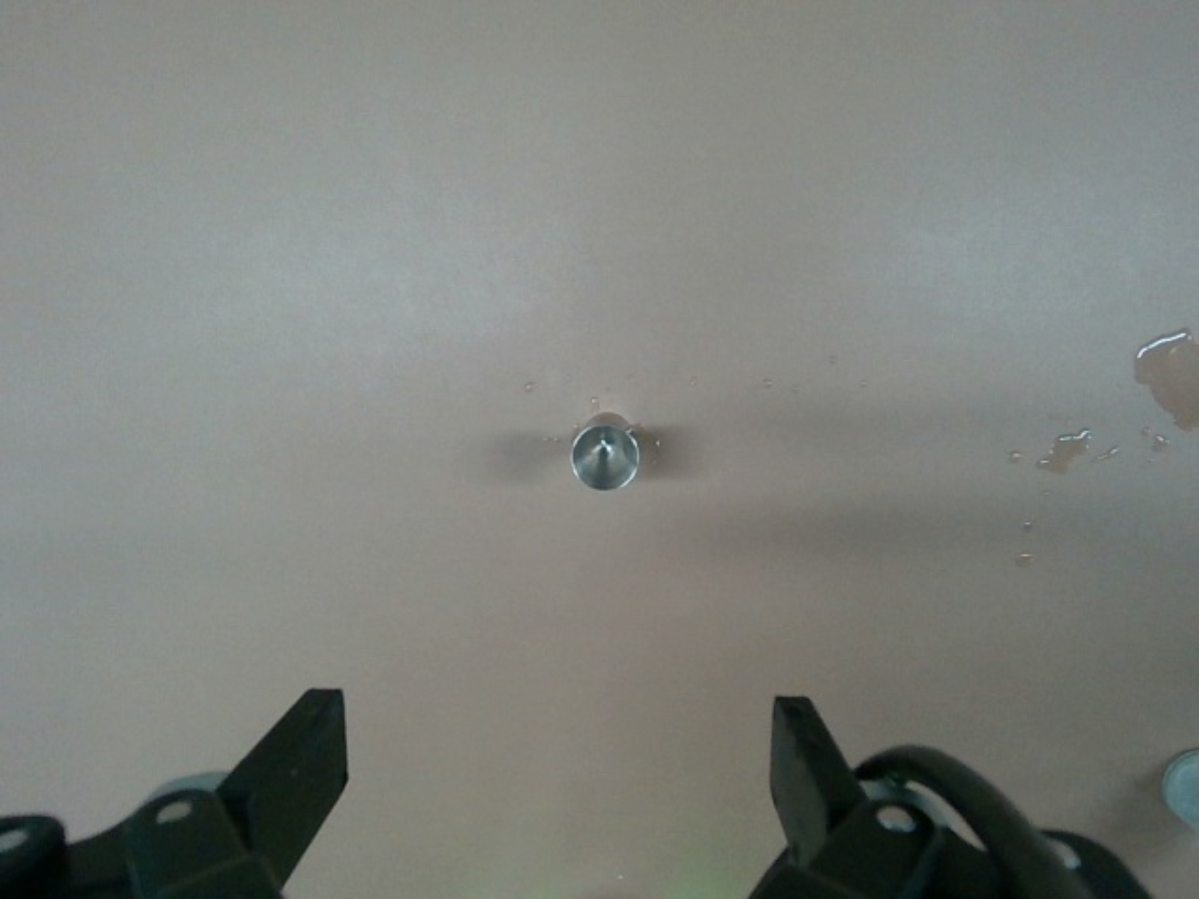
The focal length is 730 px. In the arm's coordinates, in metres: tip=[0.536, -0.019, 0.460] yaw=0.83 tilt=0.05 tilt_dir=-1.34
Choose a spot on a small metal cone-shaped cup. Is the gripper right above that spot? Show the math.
Small metal cone-shaped cup: pixel (606, 454)
Where the gripper would land: (607, 466)
Offset right in the image ≈ 0.000 m
Offset up in the image ≈ 0.011 m
Image right, in the arm's axes = (cos(yaw), sin(yaw)) = (cos(0.83), sin(0.83)) = (0.675, 0.738)
Image up, in the arm's axes = (-sin(yaw), cos(yaw)) = (-0.738, 0.675)
Move = offset right · image right + offset up · image up = 0.000 · (0.675, 0.738) + 0.011 · (-0.738, 0.675) = (-0.008, 0.007) m
New position = tip + move = (0.536, -0.019) + (-0.008, 0.007) = (0.528, -0.012) m
Distance to move = √((-0.008)² + 0.007²) = 0.011 m
Lined up (within 0.02 m)? 0.011 < 0.02, so yes
